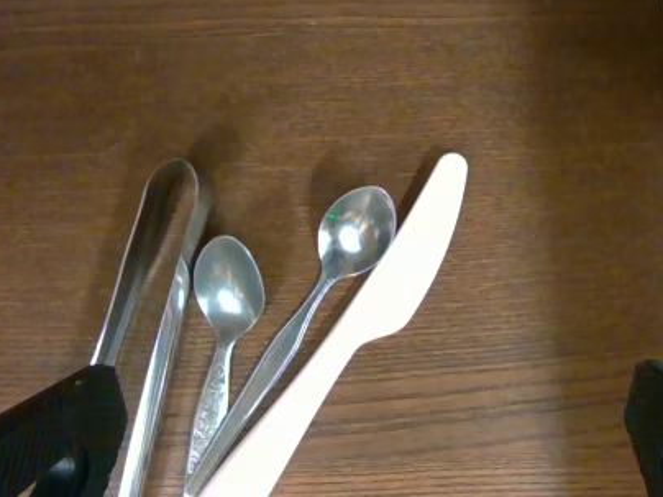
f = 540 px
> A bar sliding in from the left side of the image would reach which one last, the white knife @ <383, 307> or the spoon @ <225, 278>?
The white knife
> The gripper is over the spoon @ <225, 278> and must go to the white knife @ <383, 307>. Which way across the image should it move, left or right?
Right
